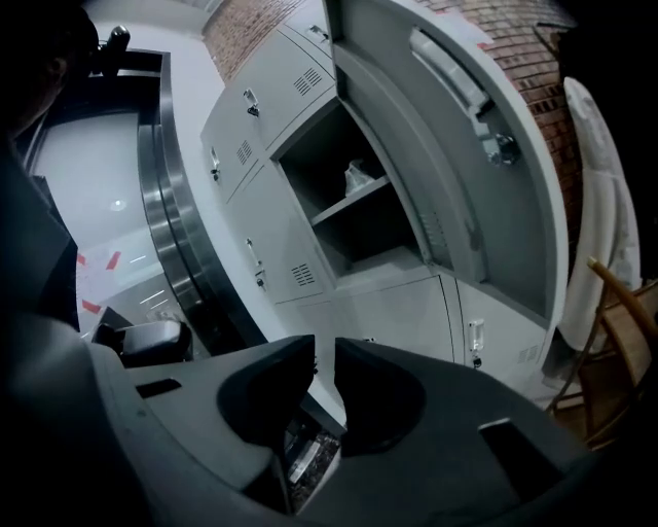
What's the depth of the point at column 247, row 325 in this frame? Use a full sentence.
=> The point at column 247, row 325 sits 53.2 centimetres from the camera.
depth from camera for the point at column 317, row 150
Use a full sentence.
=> The camera is separated from the point at column 317, row 150 by 45.6 centimetres.
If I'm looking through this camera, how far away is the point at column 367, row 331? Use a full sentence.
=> In this image, the depth of the point at column 367, row 331 is roughly 43.7 centimetres.
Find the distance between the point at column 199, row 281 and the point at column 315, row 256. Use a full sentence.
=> The segment joining the point at column 199, row 281 and the point at column 315, row 256 has a length of 50.0 centimetres.
